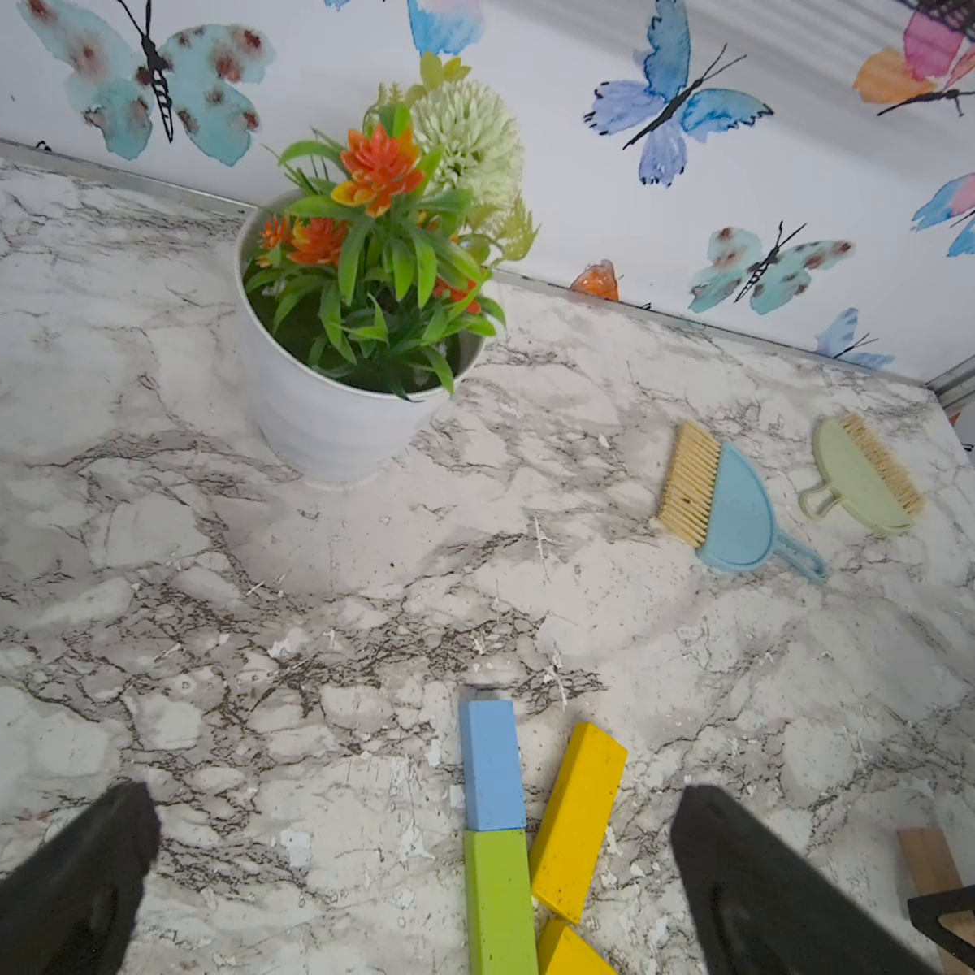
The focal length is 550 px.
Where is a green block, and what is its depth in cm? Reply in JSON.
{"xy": [503, 946], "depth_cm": 26.2}
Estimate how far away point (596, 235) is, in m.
0.493
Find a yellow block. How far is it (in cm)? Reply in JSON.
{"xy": [562, 861], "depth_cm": 28.6}
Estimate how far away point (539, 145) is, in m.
0.425
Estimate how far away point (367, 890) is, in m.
0.267
